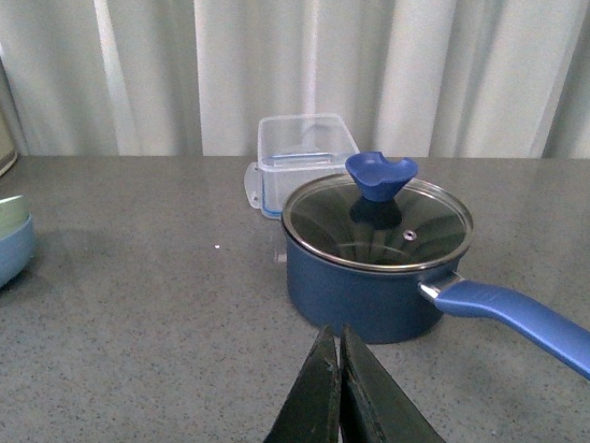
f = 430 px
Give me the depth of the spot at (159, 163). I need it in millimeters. Approx. 722 mm.
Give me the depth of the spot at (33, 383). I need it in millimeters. Approx. 334 mm.
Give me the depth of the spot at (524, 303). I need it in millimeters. Approx. 278 mm.
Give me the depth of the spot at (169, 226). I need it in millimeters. Approx. 545 mm.
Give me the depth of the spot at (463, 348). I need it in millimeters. Approx. 371 mm.
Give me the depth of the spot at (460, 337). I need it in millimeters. Approx. 383 mm.
